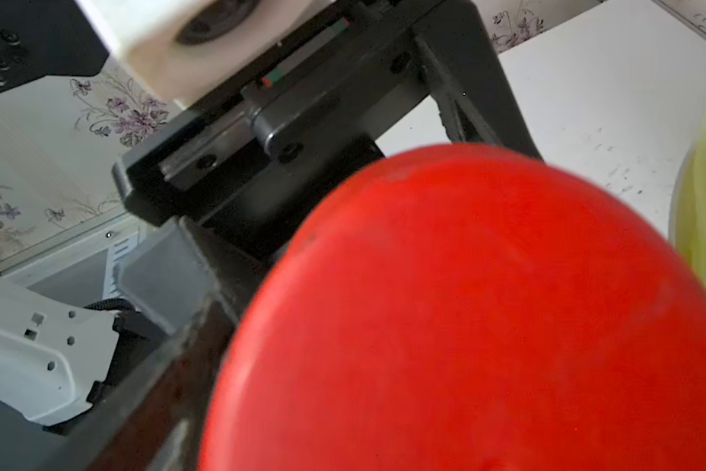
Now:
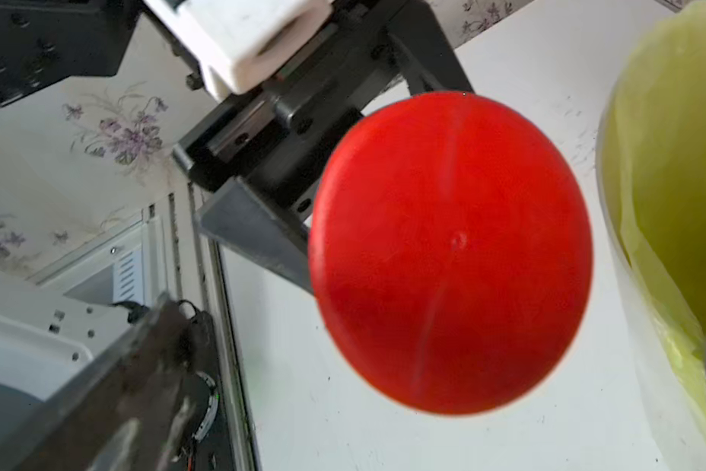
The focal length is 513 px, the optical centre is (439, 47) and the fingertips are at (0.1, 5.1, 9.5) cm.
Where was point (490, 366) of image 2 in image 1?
out of view
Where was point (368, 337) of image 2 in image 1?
out of view
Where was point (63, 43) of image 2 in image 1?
[31, 36]
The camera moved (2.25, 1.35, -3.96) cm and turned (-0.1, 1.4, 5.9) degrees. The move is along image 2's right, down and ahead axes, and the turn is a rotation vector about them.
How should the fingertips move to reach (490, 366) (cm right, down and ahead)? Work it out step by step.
In image 1: out of view, so can't triangulate
Depth ≈ 10.7 cm
Right of the camera ≈ 1.1 cm
Down from the camera ≈ 6.2 cm
Offset = (right, down, depth) - fingertips = (1.1, 6.2, 10.7) - (0.1, 5.1, 9.5) = (1.0, 1.1, 1.2) cm
Between the fingers? maybe
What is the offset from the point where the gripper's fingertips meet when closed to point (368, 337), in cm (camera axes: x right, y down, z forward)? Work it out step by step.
In image 1: out of view, so can't triangulate
Depth ≈ 10.7 cm
Right of the camera ≈ -1.5 cm
Down from the camera ≈ 5.6 cm
Offset = (right, down, depth) - fingertips = (-1.5, 5.6, 10.7) - (0.1, 5.1, 9.5) = (-1.6, 0.5, 1.2) cm
Between the fingers? maybe
